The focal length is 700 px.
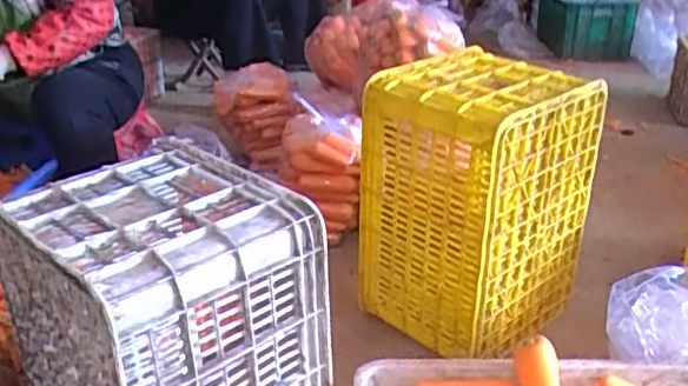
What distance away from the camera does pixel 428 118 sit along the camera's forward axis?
3.796 feet

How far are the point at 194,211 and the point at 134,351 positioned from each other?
18.9 cm

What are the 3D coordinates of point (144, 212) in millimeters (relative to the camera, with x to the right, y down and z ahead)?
(-251, 24, 877)

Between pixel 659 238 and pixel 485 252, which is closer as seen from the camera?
pixel 485 252

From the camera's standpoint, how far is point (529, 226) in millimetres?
1282

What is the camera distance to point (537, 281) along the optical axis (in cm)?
139.4

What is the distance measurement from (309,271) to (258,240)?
0.245 feet

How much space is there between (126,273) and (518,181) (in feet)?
2.348

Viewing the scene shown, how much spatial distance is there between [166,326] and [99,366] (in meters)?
0.085

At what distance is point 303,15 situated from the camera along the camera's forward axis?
2.838m

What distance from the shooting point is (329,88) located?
6.257 ft

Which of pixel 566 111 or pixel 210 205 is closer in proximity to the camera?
pixel 210 205

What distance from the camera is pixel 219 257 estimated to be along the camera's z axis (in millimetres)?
766

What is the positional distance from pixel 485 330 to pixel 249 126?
3.693 ft

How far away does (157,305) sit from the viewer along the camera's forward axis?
718mm

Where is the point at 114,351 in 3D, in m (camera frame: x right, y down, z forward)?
(-0.224, 0.155, 0.683)

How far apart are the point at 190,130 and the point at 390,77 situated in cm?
76.3

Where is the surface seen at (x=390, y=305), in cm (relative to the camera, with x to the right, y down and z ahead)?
(9.7, 23.4, 145.6)

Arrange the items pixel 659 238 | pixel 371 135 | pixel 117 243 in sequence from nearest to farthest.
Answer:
pixel 117 243
pixel 371 135
pixel 659 238

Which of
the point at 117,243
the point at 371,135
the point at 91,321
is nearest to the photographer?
the point at 91,321

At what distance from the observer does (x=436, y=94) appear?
3.926 feet

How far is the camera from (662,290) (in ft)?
3.560

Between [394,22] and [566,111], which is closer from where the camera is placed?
[566,111]
